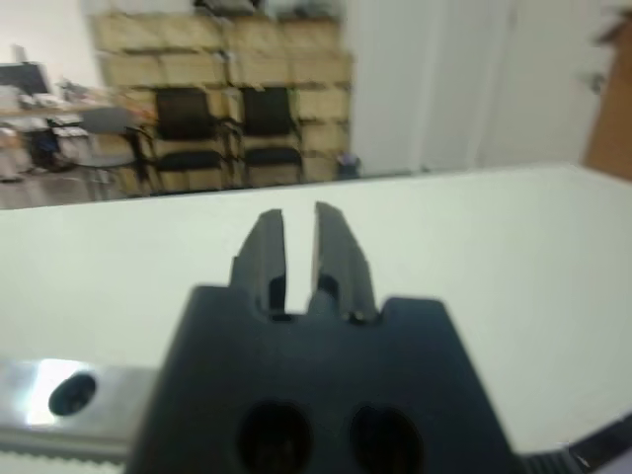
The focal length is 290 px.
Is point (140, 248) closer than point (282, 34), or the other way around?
point (140, 248)

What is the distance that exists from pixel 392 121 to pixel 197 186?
1.789 metres

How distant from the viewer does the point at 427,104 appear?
247.6 centimetres

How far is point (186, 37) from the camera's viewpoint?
7.734 ft

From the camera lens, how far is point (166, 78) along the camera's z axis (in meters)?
2.437

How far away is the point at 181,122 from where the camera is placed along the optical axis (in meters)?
2.198

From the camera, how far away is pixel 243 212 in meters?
0.513

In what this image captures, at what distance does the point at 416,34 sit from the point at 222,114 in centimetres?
169.7

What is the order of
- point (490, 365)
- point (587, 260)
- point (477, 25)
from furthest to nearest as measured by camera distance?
point (477, 25)
point (587, 260)
point (490, 365)

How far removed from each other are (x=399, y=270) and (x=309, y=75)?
2649 millimetres

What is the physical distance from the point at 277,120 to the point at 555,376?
241.5cm

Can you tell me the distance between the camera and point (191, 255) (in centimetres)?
39.0

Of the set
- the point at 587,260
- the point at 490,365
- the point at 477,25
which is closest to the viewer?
the point at 490,365

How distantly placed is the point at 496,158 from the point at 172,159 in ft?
8.184

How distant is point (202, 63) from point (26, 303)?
2.669 m

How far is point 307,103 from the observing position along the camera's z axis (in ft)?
8.528

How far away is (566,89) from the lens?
1.728 metres

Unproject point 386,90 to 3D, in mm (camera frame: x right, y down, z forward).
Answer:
(761, -1284, 2522)

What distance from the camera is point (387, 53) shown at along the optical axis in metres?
2.412

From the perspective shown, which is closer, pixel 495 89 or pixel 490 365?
pixel 490 365

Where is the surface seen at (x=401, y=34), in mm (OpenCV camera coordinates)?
(824, -1641, 2327)

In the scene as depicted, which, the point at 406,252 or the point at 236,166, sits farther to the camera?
the point at 236,166

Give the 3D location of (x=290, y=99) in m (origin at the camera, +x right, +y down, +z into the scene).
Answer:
(-0.062, -1.110, 2.320)
